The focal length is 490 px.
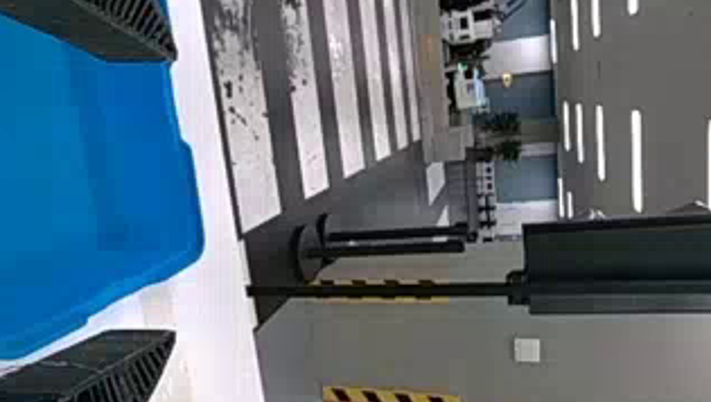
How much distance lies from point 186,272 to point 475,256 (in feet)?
8.174

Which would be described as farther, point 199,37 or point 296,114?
point 296,114

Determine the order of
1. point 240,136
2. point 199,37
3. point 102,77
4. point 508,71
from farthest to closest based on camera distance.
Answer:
point 508,71
point 240,136
point 199,37
point 102,77

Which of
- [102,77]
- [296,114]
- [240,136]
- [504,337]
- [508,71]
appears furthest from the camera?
[508,71]

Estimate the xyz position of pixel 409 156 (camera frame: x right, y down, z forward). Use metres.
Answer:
(0.646, -0.531, 5.878)

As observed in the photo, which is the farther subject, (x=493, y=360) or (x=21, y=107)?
(x=493, y=360)

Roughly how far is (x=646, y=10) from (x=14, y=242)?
6193 millimetres

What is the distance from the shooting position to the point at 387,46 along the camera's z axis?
5.023m

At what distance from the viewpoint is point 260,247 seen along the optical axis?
7.584ft

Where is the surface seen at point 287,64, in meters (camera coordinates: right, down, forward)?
(-0.378, -0.761, 2.702)

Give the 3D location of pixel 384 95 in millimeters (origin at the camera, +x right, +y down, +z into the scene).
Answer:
(284, -1028, 4767)

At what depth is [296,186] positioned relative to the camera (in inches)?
107.65

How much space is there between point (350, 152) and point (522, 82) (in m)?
8.421

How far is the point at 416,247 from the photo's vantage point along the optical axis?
2.544m

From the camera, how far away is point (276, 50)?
2.567 meters

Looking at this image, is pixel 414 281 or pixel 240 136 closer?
pixel 240 136

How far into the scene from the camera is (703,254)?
1.560 meters

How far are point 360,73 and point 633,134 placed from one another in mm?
3691

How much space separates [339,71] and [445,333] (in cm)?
198.1

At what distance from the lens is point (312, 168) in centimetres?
298.6

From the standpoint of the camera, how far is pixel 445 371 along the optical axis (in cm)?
263.7

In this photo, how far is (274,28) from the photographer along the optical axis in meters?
2.559

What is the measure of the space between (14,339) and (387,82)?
4.833 metres
